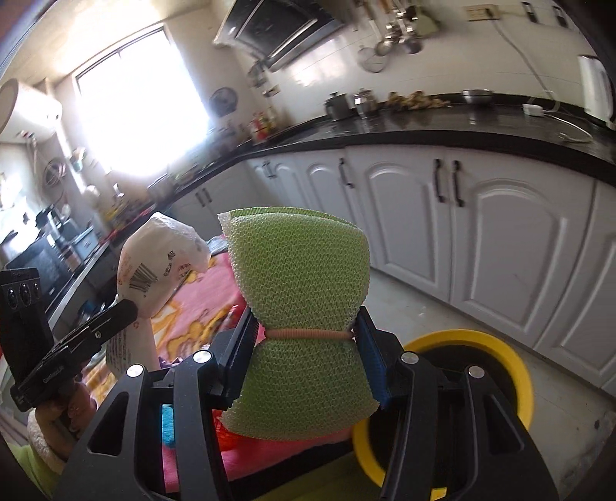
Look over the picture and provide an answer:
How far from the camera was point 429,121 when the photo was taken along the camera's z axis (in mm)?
524

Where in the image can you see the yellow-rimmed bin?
(516, 370)

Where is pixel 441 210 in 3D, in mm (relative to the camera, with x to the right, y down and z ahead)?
(385, -124, 586)

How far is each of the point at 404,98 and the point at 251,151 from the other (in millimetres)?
1096

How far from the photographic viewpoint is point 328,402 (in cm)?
9.1

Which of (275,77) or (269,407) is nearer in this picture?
(269,407)

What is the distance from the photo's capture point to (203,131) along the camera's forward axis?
1937 mm

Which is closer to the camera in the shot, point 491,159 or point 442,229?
point 491,159

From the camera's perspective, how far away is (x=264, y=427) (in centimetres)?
8.8

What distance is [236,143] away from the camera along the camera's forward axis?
2.071m

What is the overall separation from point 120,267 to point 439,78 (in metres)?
1.211

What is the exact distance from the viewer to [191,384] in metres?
0.063

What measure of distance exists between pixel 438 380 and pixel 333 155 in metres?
0.896

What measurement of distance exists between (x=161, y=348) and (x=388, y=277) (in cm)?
103.7

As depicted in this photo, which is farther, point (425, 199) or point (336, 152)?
point (336, 152)

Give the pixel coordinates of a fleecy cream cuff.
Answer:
(41, 443)

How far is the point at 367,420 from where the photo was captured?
0.271 metres

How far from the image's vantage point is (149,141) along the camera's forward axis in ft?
5.470

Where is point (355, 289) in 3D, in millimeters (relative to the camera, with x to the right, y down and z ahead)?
(25, 18, 116)
